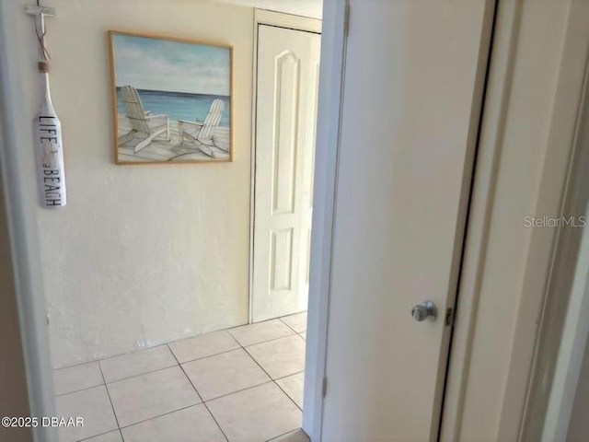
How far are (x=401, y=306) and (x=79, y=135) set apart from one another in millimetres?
1956

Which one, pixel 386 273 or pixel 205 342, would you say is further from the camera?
pixel 205 342

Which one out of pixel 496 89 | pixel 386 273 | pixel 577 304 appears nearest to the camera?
pixel 577 304

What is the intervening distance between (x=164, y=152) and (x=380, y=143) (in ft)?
5.21

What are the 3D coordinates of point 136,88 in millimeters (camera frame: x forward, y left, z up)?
(2332, 903, 756)

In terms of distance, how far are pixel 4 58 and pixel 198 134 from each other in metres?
2.04

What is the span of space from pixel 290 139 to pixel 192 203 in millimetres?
831

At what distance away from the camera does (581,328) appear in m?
0.78

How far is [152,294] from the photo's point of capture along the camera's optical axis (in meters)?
2.66

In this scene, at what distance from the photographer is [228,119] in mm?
2656

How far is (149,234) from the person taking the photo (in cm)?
258

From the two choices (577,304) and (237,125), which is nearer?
(577,304)

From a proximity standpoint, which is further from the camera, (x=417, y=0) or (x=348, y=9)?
(x=348, y=9)

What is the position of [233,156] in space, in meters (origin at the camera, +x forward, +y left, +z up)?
(2.74, 0.41, 0.44)

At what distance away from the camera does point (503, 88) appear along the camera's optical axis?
0.98 m

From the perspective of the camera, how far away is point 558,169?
0.85 m

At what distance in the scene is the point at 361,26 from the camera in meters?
1.40

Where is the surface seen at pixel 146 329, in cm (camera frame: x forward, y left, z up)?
(269, 97, -71)

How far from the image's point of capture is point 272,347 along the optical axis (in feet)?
9.19

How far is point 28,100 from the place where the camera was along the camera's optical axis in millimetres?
2098

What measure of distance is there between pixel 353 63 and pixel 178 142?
4.66ft

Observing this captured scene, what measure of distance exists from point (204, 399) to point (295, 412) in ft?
1.66

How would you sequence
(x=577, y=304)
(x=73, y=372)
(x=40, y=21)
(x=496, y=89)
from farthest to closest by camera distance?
(x=73, y=372), (x=40, y=21), (x=496, y=89), (x=577, y=304)
